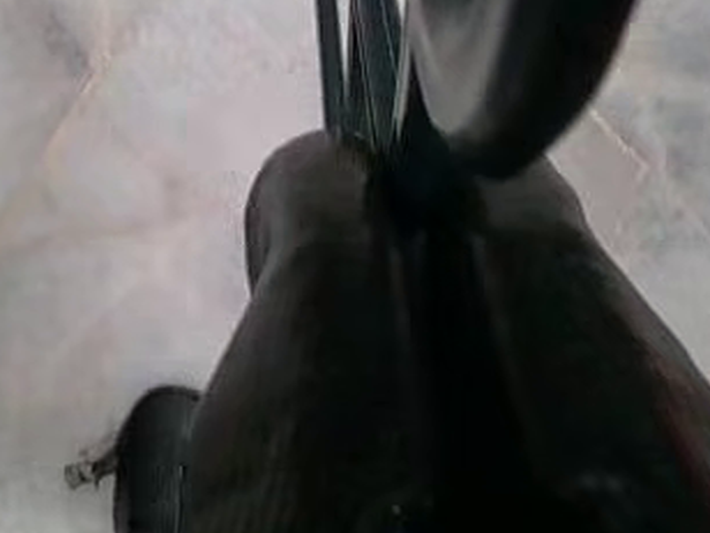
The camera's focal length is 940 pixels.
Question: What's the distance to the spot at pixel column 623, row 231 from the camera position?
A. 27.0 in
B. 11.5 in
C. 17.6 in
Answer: A

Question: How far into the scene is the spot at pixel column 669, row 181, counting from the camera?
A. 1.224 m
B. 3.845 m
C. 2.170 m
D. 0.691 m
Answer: D

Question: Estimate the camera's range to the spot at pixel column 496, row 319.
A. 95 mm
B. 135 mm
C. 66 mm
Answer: C

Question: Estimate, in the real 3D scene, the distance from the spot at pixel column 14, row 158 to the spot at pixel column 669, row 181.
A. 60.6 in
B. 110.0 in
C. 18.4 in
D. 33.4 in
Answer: C

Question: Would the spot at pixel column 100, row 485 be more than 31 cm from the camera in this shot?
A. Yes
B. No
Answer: A

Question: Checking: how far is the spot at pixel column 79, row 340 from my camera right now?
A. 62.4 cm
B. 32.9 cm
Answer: A

